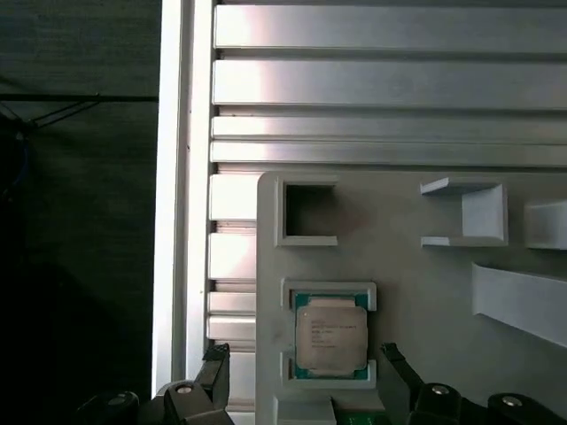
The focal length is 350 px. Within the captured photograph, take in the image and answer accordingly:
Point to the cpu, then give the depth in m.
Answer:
[330, 335], 0.213 m

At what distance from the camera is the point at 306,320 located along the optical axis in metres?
0.213

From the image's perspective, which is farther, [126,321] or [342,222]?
[126,321]

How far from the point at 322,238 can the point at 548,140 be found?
178 mm

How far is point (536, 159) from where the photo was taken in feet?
0.775

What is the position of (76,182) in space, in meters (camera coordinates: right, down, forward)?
(-0.646, -0.105, 1.099)

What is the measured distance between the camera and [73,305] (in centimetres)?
108.3

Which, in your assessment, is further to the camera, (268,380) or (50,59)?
(50,59)

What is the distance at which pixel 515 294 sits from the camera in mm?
190

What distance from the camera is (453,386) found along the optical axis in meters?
0.226

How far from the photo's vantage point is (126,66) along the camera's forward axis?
3.688 ft

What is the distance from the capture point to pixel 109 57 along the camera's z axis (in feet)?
3.697

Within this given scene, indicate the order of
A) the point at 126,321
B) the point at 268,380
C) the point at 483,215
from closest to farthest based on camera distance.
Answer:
the point at 483,215 → the point at 268,380 → the point at 126,321

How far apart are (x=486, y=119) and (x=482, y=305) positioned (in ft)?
0.408

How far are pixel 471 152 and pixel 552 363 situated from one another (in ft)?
0.483

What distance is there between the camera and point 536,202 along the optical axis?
230 millimetres

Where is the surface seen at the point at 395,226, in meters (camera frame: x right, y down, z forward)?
(0.075, 0.007, 0.231)

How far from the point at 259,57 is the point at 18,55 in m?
1.287
